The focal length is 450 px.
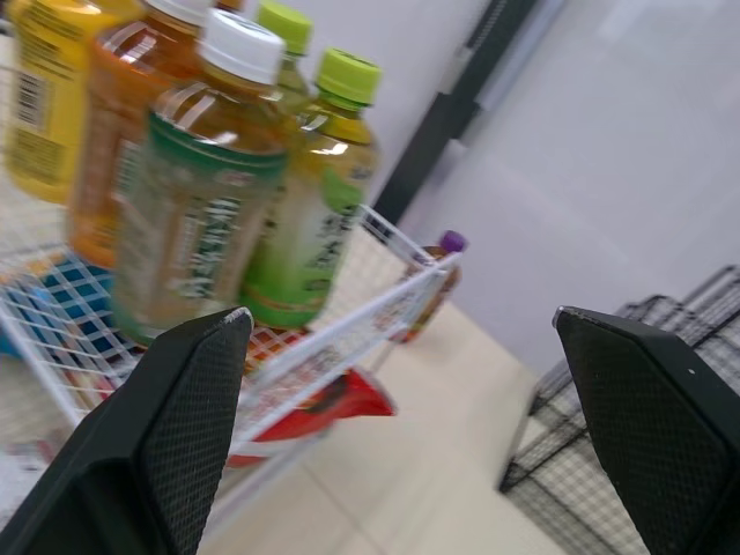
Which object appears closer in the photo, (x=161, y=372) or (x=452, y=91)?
(x=161, y=372)

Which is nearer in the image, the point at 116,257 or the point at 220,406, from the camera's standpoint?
the point at 220,406

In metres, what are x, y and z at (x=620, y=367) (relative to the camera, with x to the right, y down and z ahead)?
(0.043, 0.015, 0.078)

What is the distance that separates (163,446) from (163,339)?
0.066 feet

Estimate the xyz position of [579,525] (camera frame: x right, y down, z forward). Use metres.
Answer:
(0.213, 0.254, 0.460)

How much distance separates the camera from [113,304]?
20.7 cm

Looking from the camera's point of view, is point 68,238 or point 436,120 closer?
point 68,238

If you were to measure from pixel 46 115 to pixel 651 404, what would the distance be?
28.1 centimetres

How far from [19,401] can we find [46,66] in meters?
0.22

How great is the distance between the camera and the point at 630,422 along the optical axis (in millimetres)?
75

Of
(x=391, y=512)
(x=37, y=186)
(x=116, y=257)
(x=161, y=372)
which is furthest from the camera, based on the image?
(x=391, y=512)

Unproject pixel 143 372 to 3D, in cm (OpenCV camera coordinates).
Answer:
(-3.4, 1.4, 6.7)

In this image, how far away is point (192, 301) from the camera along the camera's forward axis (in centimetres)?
20.0

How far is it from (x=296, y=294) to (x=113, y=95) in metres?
0.12

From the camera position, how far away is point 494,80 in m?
0.75

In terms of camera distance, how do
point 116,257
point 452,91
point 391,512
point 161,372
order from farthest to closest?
point 452,91 > point 391,512 > point 116,257 > point 161,372

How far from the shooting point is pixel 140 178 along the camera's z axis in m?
0.17

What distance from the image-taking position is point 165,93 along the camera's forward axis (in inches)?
6.53

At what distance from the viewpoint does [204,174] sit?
16.3 centimetres

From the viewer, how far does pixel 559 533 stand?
442 mm

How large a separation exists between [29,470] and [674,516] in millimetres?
299

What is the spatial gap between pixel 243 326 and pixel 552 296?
0.77 m

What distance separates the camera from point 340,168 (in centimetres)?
21.0
